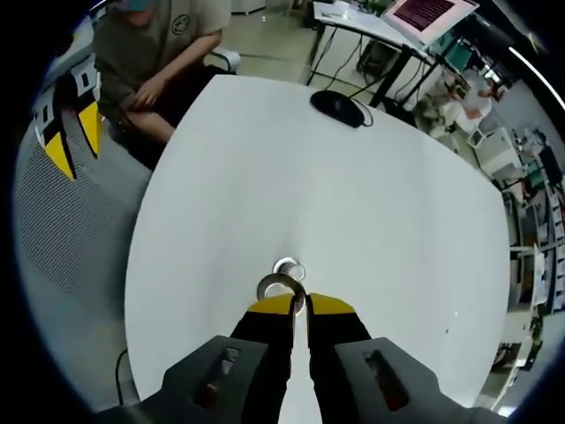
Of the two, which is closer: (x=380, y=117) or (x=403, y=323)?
(x=403, y=323)

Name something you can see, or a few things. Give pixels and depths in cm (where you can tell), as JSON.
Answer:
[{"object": "washer", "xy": [280, 286], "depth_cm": 12.9}, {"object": "mesh chair", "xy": [62, 230]}, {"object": "seated person", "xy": [167, 43]}]

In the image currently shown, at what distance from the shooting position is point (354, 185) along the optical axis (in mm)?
288

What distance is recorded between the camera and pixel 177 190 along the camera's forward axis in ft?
0.764

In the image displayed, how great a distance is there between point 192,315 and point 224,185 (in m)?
0.185

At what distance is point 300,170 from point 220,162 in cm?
12.2

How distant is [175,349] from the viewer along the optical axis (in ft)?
0.538

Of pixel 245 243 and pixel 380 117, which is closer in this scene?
pixel 245 243

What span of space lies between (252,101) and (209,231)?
253 millimetres

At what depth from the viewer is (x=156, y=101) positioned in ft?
1.228

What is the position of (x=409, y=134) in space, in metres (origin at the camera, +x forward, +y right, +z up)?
(0.368, 0.277, 0.188)

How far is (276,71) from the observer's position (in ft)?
4.777

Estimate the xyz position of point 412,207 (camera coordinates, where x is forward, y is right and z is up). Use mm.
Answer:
(301, 218, 8)

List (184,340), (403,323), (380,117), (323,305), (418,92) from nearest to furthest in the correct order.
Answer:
1. (323,305)
2. (184,340)
3. (403,323)
4. (380,117)
5. (418,92)

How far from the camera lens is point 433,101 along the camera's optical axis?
4.357ft

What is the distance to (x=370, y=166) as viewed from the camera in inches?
12.10

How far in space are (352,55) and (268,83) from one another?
164.5cm

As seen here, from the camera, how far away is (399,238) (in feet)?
0.903
